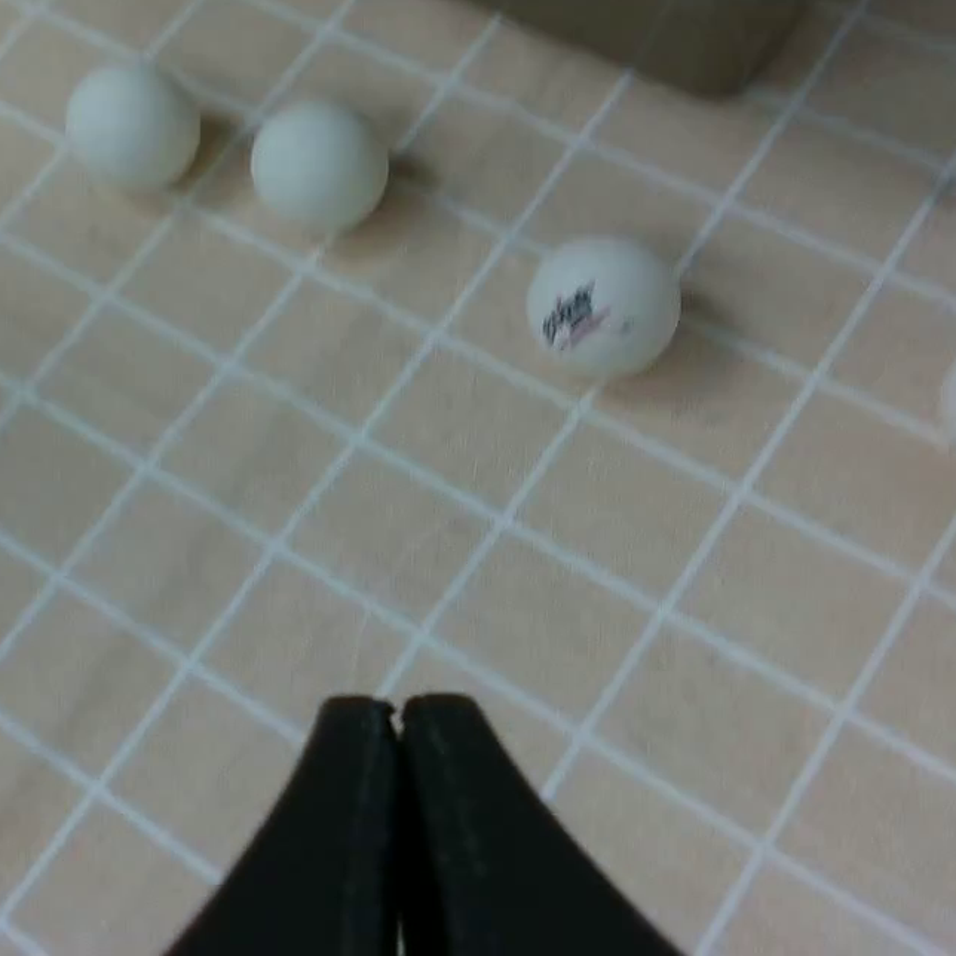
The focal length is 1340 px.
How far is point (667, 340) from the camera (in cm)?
34.9
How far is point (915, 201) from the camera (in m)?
0.38
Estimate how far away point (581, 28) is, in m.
0.40
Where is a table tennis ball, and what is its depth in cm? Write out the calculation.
Position in the image: (321, 164)
Opposite edges: (260, 132), (379, 200)
Span in the image = √((379 - 260)² + (200 - 132)²) = 137 px
Physical span ≈ 3.9 cm
Depth = focal length × physical span / span in the image = 1340 × 3.9 / 137 = 38.1 cm
